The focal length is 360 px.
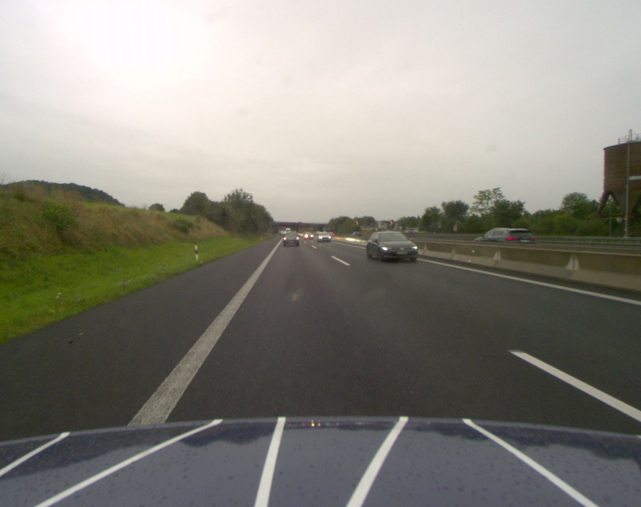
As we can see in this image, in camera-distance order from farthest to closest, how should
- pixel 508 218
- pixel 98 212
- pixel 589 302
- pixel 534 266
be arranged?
pixel 508 218
pixel 98 212
pixel 534 266
pixel 589 302

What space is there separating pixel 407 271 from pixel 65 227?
14190 mm

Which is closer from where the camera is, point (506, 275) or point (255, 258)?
point (506, 275)

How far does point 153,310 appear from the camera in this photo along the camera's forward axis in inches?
299

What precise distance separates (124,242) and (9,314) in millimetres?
12264

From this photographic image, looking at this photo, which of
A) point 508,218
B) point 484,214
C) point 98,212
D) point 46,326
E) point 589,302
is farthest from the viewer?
point 484,214

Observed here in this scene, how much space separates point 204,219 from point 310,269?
125ft

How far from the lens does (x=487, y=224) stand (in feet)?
273

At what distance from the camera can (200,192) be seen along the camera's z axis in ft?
169

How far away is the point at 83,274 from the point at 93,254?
8.41 feet

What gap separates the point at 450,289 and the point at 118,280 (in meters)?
10.9

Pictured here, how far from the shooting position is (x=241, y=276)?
44.3 feet

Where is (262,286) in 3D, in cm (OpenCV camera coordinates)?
(-189, 101, 1116)

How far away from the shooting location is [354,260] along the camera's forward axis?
1920 centimetres

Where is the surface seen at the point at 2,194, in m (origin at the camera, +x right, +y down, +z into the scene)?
(-13.07, -2.39, 13.35)

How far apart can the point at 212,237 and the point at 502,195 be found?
2654 inches

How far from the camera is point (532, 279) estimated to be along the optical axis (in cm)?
1172

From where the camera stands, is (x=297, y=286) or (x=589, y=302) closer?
(x=589, y=302)

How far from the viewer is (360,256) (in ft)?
73.0

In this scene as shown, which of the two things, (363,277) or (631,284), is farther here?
(363,277)

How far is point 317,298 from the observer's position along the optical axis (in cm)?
904

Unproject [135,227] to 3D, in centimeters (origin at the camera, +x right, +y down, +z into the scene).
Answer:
(-1244, -170, 2274)

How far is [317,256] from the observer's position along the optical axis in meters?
23.5
